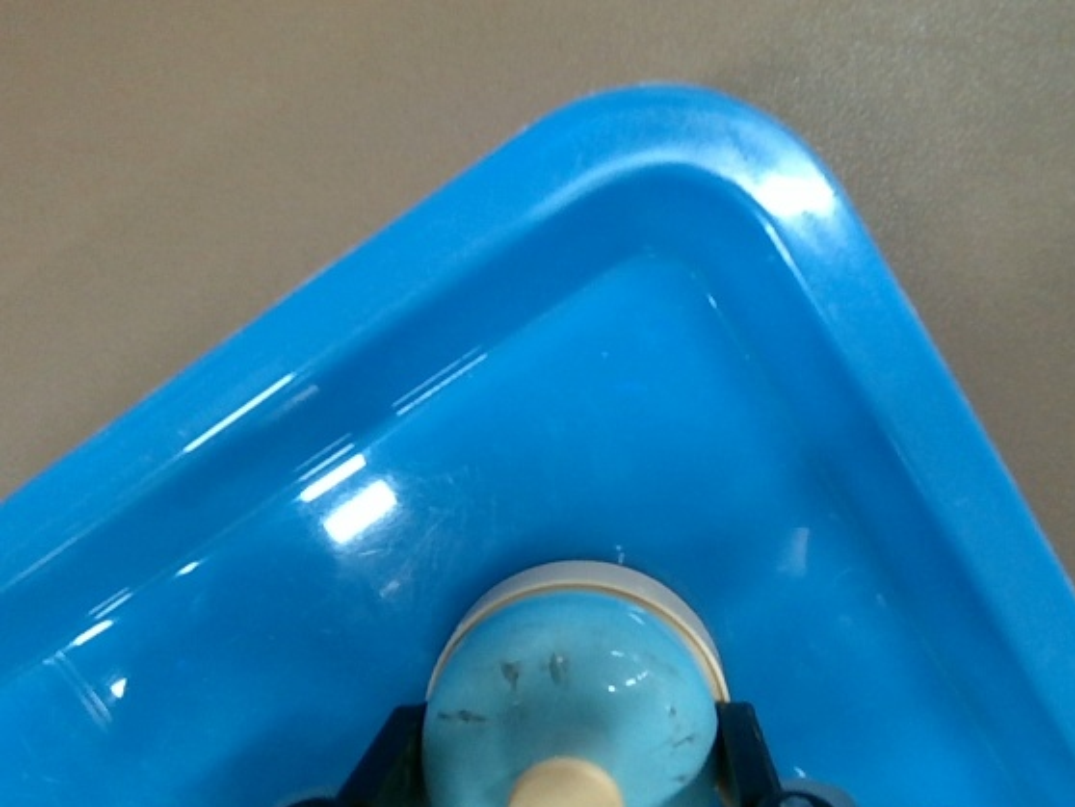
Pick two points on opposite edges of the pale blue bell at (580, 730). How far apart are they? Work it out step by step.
Physical span ≈ 5.5 cm
Endpoints: (425, 719), (715, 740)
Span in pixels = √((715 - 425)² + (740 - 719)²) = 291 px
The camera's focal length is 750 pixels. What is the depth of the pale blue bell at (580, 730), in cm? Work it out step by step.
Distance = focal length · physical span / span in pixels = 750 · 5.5 / 291 = 14.2 cm
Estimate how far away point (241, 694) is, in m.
0.172
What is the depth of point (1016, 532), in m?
0.128
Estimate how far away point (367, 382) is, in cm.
14.1
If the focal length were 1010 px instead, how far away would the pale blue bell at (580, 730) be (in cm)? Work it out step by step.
Distance = focal length · physical span / span in pixels = 1010 · 5.5 / 291 = 19.1 cm
